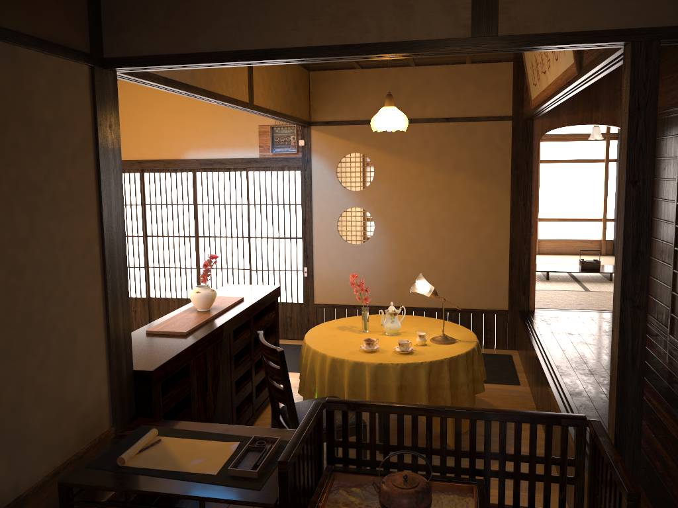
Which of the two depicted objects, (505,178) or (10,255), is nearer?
(10,255)

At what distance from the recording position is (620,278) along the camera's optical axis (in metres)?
2.37

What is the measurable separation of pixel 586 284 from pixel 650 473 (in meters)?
4.97

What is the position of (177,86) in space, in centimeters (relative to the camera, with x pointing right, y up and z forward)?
(-94, 87, 340)

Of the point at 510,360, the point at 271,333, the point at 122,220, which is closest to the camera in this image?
the point at 122,220

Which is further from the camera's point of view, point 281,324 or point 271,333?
point 281,324

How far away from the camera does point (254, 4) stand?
2532 millimetres

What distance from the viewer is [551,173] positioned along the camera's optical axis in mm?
14036

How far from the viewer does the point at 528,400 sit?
16.3 ft

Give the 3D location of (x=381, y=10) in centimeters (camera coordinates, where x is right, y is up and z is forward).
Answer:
(17, 94, 243)

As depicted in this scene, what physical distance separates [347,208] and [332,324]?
6.49 feet

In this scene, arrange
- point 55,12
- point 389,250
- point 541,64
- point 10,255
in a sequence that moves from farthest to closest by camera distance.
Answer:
point 389,250
point 541,64
point 55,12
point 10,255

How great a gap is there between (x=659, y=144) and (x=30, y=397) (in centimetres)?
559

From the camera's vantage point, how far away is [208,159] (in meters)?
6.76

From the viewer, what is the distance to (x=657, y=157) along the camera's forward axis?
18.5 ft

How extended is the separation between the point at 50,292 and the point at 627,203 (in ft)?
7.67

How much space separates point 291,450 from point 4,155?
1505 millimetres

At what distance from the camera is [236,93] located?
432cm

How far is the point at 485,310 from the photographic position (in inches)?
249

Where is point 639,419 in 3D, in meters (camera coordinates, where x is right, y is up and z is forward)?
(1.23, -0.75, 2.41)

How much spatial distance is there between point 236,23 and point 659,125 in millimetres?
4637

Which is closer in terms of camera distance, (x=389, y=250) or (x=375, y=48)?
(x=375, y=48)

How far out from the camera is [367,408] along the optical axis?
259cm
